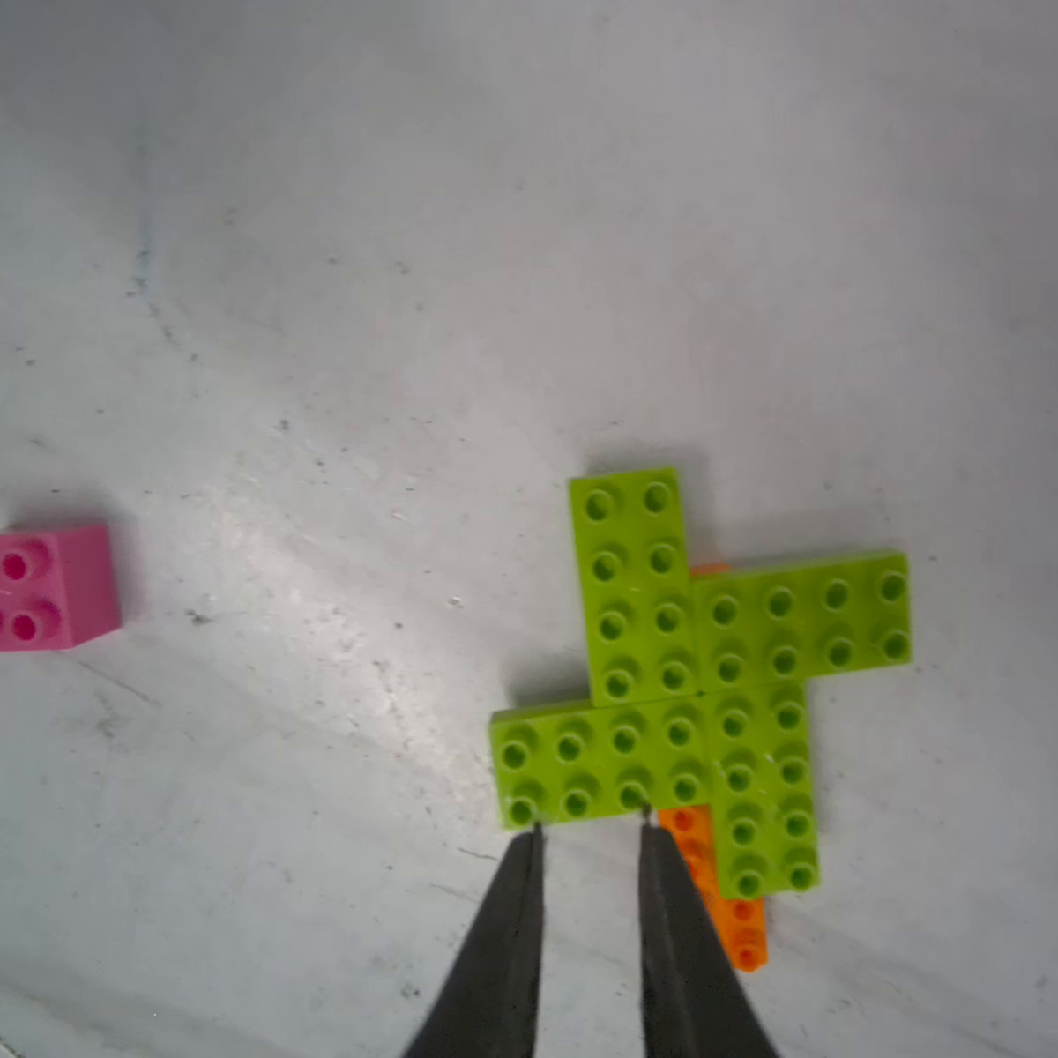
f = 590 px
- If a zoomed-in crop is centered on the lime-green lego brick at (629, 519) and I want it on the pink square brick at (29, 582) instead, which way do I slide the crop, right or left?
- left
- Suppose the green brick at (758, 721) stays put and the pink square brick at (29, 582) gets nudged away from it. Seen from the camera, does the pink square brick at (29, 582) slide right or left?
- left
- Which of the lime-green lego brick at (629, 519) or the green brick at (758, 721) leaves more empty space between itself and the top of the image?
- the green brick
